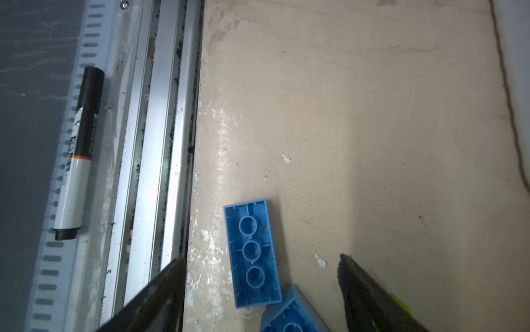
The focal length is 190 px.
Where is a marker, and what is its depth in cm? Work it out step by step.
Location: (79, 155)
Endpoints: (64, 239), (97, 68)
Apparent span = √((97 - 64)² + (239 - 68)²) = 174 px
Physical span ≈ 14.5 cm
Distance from the camera = focal length · physical span / apparent span = 190 · 14.5 / 174 = 15.8 cm
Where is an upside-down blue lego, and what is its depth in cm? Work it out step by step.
Location: (252, 252)
Endpoints: (229, 256), (273, 251)
Apparent span = √((273 - 229)² + (256 - 251)²) = 44 px
Physical span ≈ 3.2 cm
Distance from the camera = focal length · physical span / apparent span = 190 · 3.2 / 44 = 13.8 cm
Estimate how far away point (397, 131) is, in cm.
15.4
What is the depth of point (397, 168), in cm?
14.9
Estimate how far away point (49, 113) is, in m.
0.188
